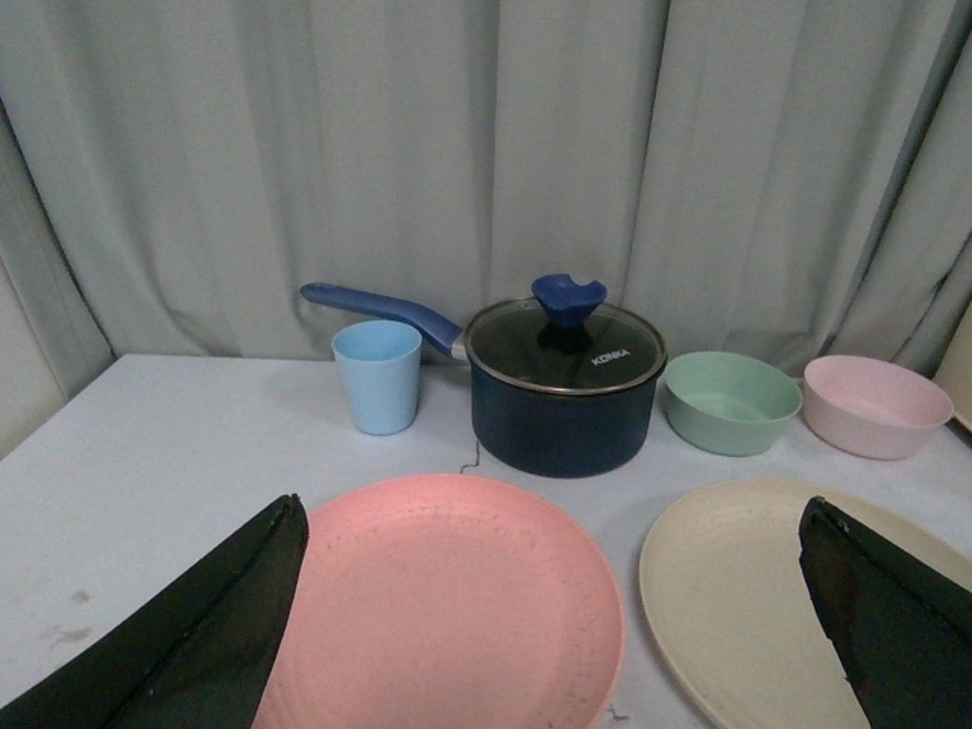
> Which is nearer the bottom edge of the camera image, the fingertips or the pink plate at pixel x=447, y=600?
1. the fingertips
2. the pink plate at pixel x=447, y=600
2. the pink plate at pixel x=447, y=600
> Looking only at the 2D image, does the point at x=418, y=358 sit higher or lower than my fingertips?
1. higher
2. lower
1. higher
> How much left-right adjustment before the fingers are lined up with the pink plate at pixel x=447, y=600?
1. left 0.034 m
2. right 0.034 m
1. left 0.034 m
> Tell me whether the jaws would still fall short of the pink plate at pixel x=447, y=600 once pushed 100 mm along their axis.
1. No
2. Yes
2. Yes
